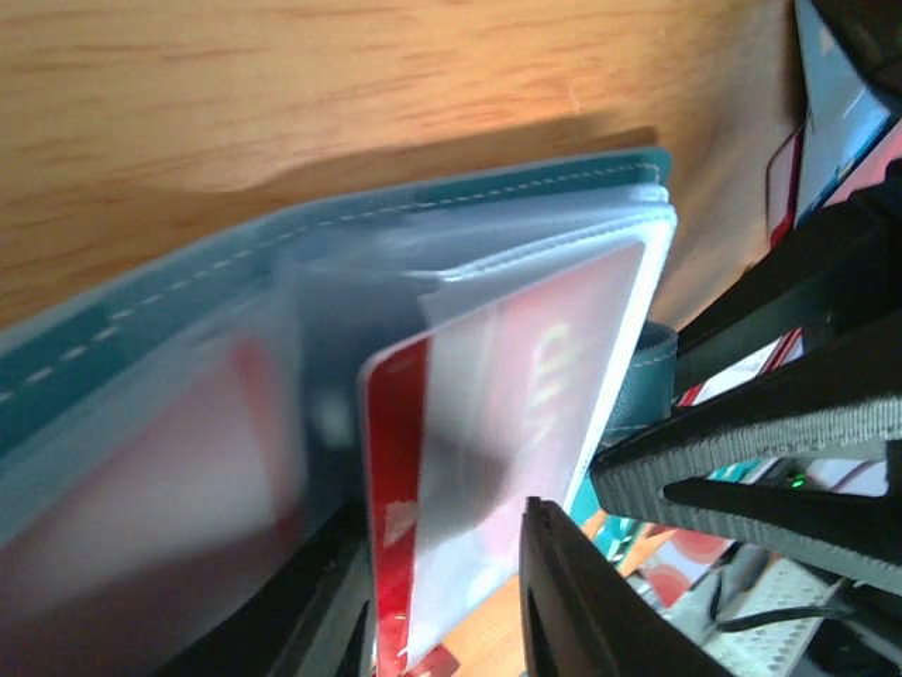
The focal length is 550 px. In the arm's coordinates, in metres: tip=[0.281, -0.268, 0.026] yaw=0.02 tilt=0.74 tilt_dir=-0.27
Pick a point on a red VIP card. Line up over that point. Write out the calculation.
Red VIP card: at (481, 408)
Where the gripper would land: (450, 529)
Gap right in the picture ≈ 0.005 m
Gap up in the picture ≈ 0.027 m
Picture right, in the arm's axes = (cos(yaw), sin(yaw)) = (cos(0.02), sin(0.02)) = (1.000, 0.020)
Picture up, in the arm's axes = (-sin(yaw), cos(yaw)) = (-0.020, 1.000)
Move = gap right · picture right + gap up · picture up = 0.005 · (1.000, 0.020) + 0.027 · (-0.020, 1.000) = (0.004, 0.027) m
New position = tip + move = (0.281, -0.268) + (0.004, 0.027) = (0.285, -0.241) m
Distance to move = √(0.004² + 0.027²) = 0.027 m
Lined up before the move (within 0.02 m)? 0.027 ≥ 0.02, so no
